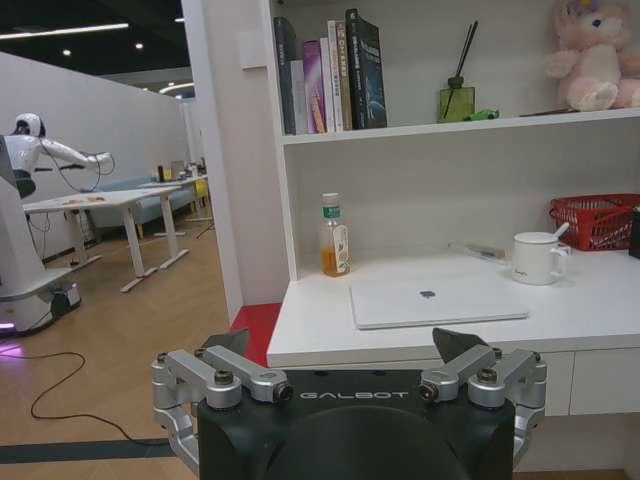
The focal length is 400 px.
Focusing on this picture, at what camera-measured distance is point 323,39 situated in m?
0.826

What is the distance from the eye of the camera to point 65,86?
464.8 cm

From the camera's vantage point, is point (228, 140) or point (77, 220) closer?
point (228, 140)

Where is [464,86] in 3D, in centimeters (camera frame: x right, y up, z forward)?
(37.7, 41.9, 103.5)

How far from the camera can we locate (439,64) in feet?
3.343

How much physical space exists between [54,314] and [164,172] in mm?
2780

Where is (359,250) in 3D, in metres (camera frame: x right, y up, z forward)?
(0.108, -0.018, 1.147)

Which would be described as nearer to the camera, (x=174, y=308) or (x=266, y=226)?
(x=266, y=226)

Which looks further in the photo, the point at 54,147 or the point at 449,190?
the point at 54,147

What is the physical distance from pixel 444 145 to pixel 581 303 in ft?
1.778

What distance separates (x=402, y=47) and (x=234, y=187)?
58.8 centimetres

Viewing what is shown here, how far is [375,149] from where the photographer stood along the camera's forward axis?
1083 mm

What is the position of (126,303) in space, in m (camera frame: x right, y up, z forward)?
(-1.462, -0.443, 2.906)

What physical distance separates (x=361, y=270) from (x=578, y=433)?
0.799 meters

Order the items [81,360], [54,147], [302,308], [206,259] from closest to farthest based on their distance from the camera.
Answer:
[302,308] < [81,360] < [54,147] < [206,259]

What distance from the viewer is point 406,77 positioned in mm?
1029

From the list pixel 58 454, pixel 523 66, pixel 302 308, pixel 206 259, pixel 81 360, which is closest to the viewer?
pixel 302 308

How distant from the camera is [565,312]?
2.247 ft

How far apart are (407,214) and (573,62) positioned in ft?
1.743

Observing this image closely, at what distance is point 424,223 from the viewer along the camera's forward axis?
3.710 ft

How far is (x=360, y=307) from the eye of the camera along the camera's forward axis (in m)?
0.752

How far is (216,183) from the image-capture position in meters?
1.123

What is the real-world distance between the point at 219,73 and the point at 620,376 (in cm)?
109.7
